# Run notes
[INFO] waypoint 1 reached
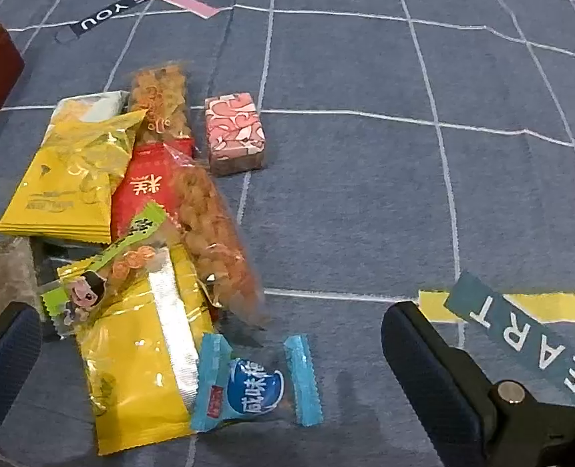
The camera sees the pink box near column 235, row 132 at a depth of 231 mm.
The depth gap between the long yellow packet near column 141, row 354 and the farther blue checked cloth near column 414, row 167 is 74 mm.
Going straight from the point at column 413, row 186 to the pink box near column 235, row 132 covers 111 mm.
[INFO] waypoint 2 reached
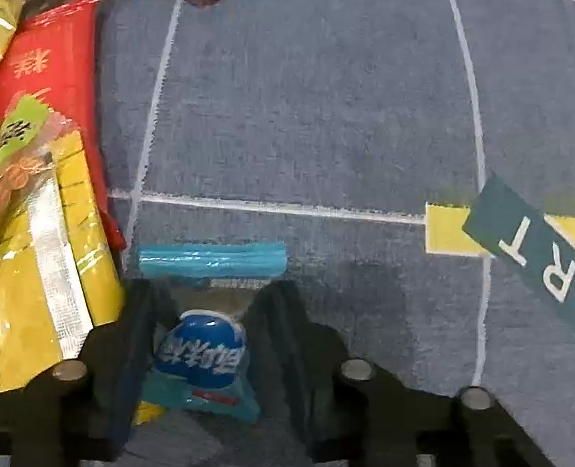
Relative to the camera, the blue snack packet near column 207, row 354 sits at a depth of 105 mm.
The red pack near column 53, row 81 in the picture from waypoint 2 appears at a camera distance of 129 mm.
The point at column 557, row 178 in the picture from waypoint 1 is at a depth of 244 mm.
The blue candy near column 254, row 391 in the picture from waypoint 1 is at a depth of 163 mm.
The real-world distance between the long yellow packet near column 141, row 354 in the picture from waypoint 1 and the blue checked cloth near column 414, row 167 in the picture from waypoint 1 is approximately 188 mm.
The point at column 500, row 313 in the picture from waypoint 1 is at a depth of 203 mm.
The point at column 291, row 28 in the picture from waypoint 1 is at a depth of 314 mm.
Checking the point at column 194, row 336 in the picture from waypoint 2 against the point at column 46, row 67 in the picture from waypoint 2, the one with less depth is the point at column 194, row 336 in the picture from waypoint 2.
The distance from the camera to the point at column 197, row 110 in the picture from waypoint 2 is 144 mm.
